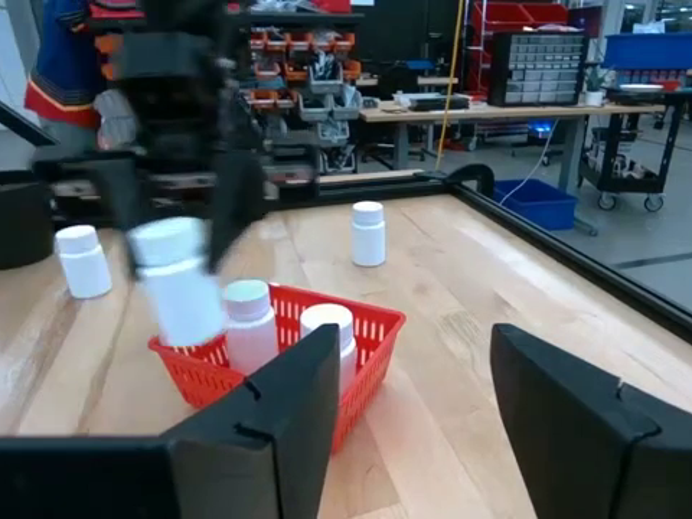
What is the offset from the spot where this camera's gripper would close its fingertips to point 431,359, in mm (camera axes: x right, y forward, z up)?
(56, 275, -64)

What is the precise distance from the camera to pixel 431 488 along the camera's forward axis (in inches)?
10.73

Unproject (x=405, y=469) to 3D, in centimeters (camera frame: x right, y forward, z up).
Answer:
(3.7, 28.6, -13.1)

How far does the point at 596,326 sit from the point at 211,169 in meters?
0.360

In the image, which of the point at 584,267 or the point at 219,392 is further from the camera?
the point at 584,267

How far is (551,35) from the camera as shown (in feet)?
7.860

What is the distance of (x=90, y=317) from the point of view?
0.461 m

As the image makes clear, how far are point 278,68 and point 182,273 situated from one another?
1.949 metres

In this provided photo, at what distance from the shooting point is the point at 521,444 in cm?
8.7

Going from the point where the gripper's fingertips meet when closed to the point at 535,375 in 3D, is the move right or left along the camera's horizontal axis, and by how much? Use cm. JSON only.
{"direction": "right", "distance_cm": 1.8}

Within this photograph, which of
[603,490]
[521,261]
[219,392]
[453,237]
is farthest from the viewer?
[453,237]

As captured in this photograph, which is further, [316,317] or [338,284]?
[338,284]

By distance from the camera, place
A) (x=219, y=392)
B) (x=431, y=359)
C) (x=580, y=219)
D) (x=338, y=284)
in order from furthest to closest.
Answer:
(x=580, y=219)
(x=338, y=284)
(x=431, y=359)
(x=219, y=392)

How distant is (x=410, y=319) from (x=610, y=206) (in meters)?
3.297

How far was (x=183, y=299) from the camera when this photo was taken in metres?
0.271

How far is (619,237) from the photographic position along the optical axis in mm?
2711

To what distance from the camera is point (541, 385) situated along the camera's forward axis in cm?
7.8

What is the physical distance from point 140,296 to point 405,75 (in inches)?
112.64

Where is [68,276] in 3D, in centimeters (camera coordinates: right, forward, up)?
(-28.5, 48.8, -1.7)

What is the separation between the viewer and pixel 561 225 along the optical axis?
9.118 feet

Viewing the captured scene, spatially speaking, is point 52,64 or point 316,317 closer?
point 316,317

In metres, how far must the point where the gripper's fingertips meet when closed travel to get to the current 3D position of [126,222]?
0.227

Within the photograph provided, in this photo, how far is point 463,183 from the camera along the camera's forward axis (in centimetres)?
80.5

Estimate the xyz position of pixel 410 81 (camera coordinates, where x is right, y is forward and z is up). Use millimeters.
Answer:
(422, 3019, 1162)

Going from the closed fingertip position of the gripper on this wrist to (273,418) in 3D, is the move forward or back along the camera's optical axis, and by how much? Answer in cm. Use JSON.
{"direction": "back", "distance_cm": 4.6}

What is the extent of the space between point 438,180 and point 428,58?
10.488 ft

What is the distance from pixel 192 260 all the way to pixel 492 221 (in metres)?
0.506
